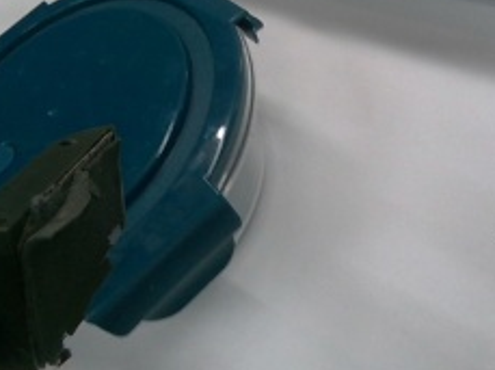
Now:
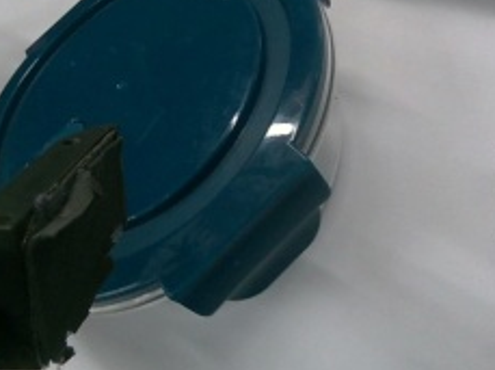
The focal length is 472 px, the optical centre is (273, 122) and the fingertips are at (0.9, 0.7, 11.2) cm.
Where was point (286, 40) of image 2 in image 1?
[210, 76]
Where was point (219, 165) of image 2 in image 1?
[141, 195]
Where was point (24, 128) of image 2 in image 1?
out of view
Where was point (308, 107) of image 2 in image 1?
[225, 142]
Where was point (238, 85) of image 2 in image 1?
[164, 118]
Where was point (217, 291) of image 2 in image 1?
[133, 312]
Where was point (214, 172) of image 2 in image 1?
[138, 199]
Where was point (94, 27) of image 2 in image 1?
[28, 50]
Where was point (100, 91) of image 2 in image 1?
[31, 117]
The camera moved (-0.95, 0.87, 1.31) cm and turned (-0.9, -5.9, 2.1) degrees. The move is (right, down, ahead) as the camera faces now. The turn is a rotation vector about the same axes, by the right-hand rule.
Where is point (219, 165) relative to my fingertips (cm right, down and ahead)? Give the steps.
Match in image 1: (141, 195)
Lens distortion: small
Corrected for the turn = (141, 195) rotated by (0.9, 5.9, -2.1) degrees = (195, 190)
Parallax in y = 190 - 165 = 25 px
Pixels from centre = 190 - 122 = 68 px
Depth = (focal length * move down - pixels from centre * move ahead) / parallax = (472 * 0.87 - 68 * 1.31) / 25 = (410.64 - 89.08) / 25 = 321.56 / 25 = 12.9 cm
Right of the camera = (x - centre x) * depth / focal length = (219 - 273) * 12.9 / 472 = -1.5 cm
Down from the camera = (y - centre y) * depth / focal length = (165 - 122) * 12.9 / 472 = 1.2 cm
Offset = (right, down, depth) - fingertips = (-1.5, 1.2, 12.9) - (0.9, 0.7, 11.2) = (-2.4, 0.5, 1.7) cm
If I closed now, would that point be between the fingertips? maybe
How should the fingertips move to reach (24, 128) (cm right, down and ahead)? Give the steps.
Match in image 1: out of view, so can't triangulate
Estimated depth ~ 18.0 cm
Right of the camera = (x - centre x) * depth / focal length = (24 - 273) * 18.0 / 472 = -9.5 cm
Down from the camera = (y - centre y) * depth / focal length = (128 - 122) * 18.0 / 472 = 0.2 cm
Offset = (right, down, depth) - fingertips = (-9.5, 0.2, 18.0) - (0.9, 0.7, 11.2) = (-10.4, -0.5, 6.8) cm
If I closed now, would that point be between the fingertips? no
